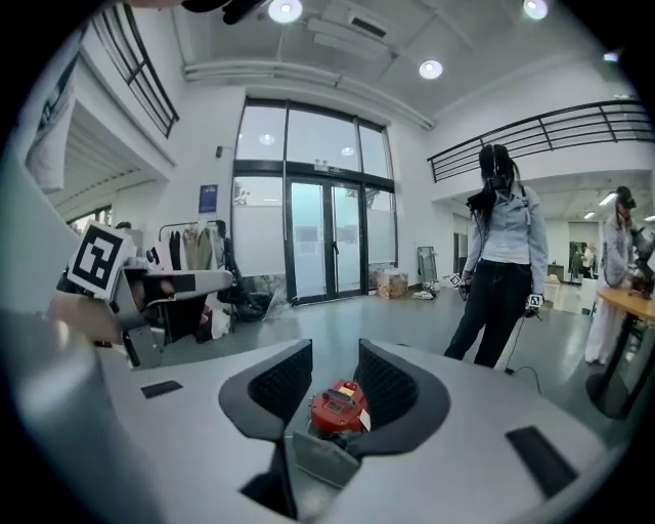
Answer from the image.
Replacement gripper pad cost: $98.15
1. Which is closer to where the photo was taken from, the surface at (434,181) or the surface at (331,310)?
the surface at (331,310)
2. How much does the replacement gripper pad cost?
The replacement gripper pad costs $98.15.
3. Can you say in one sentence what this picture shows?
A red object sits between the dark jaws of a gripper in a bright, white-walled room with tall glass doors and people standing on the right.
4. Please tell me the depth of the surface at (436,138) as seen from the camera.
approx. 316 cm
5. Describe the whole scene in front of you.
I see a large indoor space with white walls, a grey floor and tall glass doors in the middle. A person in a light blue jacket and dark trousers stands on the right wearing gear on their head, and clothes hang on a rack to the left. Close to the camera, a red object is between two dark gripper jaws.
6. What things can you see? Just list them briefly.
Gripper jaws, red object, glass doors, people, clothes rack, black-and-white marker, railings, round table
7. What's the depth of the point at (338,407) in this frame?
approx. 49 cm
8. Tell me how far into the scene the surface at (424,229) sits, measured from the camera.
approx. 357 cm
